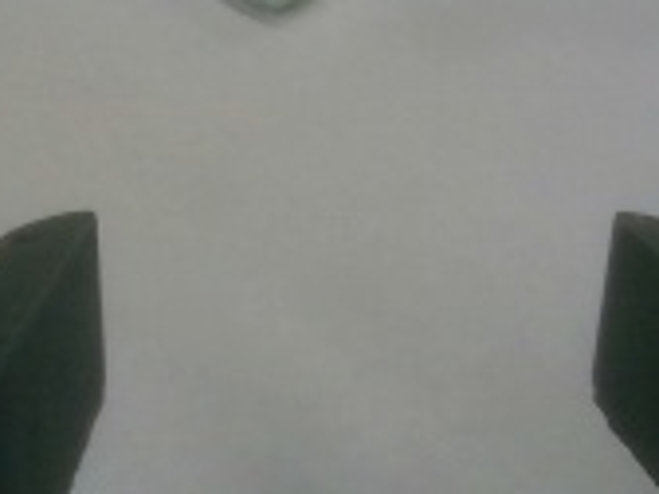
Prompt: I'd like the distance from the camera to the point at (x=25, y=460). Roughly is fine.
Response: In this image, the depth of the point at (x=25, y=460) is roughly 7 centimeters.

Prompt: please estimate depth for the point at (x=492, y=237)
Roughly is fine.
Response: In this image, the depth of the point at (x=492, y=237) is roughly 20 centimeters.

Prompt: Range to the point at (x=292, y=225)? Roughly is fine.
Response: The camera sees the point at (x=292, y=225) at a depth of 20 centimeters.

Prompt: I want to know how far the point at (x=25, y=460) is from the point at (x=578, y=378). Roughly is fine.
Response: The distance from the point at (x=25, y=460) to the point at (x=578, y=378) is 13 centimeters.

